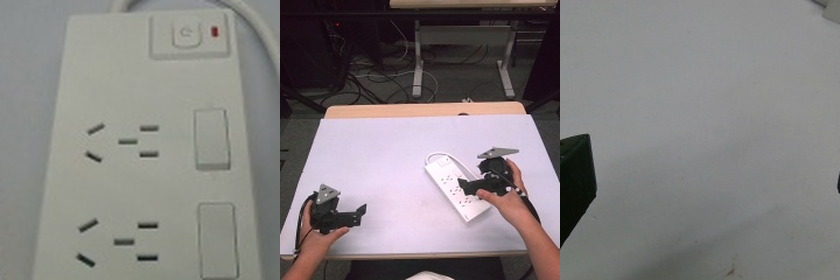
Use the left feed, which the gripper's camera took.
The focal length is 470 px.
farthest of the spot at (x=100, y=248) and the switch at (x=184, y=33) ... the switch at (x=184, y=33)
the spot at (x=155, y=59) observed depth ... 219 mm
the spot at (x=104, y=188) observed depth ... 189 mm
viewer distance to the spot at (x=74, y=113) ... 210 mm
